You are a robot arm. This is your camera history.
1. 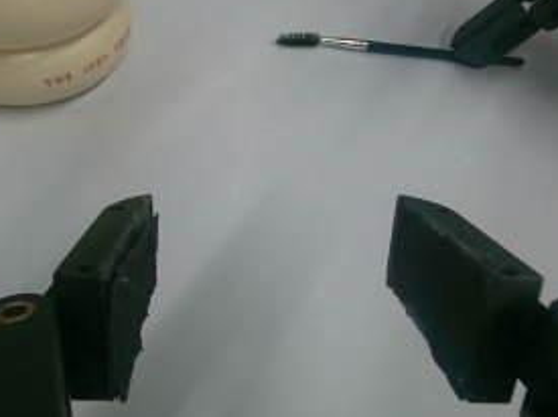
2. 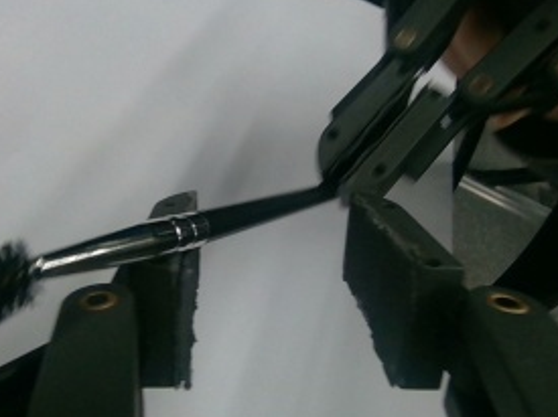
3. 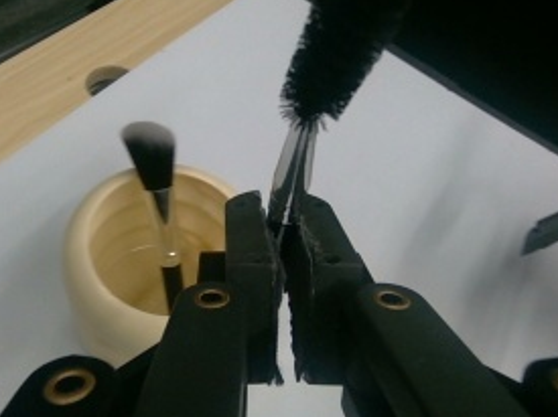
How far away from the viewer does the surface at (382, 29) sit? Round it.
Its depth is about 0.08 m.
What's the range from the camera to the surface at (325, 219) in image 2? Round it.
It's 0.27 m away.
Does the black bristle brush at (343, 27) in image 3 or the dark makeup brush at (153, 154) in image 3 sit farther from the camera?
The dark makeup brush is farther.
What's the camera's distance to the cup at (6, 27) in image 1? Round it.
Looks like 0.15 m.
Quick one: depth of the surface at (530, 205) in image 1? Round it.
That's 0.25 m.
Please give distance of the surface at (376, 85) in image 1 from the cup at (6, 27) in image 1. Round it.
0.19 m
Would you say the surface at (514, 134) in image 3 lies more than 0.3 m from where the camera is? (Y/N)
Y
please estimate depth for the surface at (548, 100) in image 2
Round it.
Depth: 0.13 m.
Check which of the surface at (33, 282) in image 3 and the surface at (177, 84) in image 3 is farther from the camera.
The more distant is the surface at (177, 84) in image 3.
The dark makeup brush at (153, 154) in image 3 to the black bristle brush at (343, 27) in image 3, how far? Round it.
Straight line: 0.15 m.
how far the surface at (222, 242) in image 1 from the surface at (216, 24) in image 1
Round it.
Approximately 0.14 m.
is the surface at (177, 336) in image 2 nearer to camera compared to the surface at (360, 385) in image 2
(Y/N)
Y
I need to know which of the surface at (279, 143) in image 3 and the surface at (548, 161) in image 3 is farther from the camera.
The surface at (548, 161) in image 3 is deeper.
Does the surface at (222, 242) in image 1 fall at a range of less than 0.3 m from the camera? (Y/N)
Y
